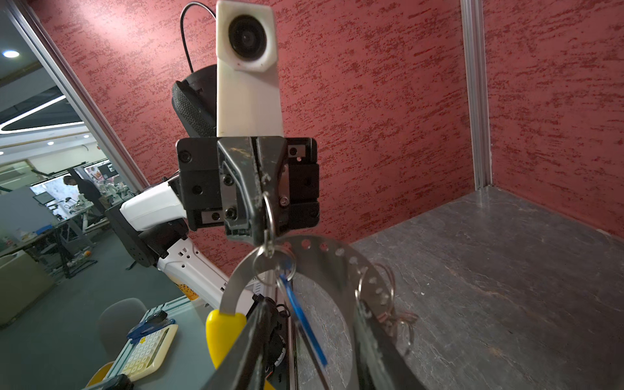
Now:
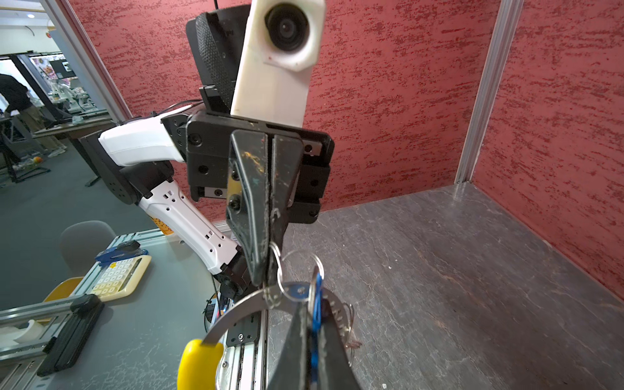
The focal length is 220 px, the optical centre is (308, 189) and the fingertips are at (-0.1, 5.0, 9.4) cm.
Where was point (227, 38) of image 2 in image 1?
[199, 95]
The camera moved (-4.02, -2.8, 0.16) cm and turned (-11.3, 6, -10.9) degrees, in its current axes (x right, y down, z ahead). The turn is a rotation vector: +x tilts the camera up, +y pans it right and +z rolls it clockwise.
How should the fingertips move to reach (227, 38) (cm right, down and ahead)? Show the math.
Match in image 1: (199, 95)
Lens distortion: small
With the camera's turn undone = (199, 95) rotated by (11.3, -6, 10.9) degrees = (181, 4)
Shift in x = 181 - 227 = -46 px
Pixels from centre = 181 - 308 = -127 px
Depth = (focal length · move right - pixels from centre · move ahead) / shift = (220 · (-4.02) - (-127) · 0.16) / (-46) = (-884.4 - (-20.32)) / (-46) = -864.08 / (-46) = 18.8 cm
Right of the camera ≈ -7.0 cm
Down from the camera ≈ -12.2 cm
Offset = (right, down, depth) - fingertips = (-7.0, -12.2, 18.8) - (-0.1, 5.0, 9.4) = (-6.9, -17.2, 9.4) cm
Would the fingertips close on that exact spot? no
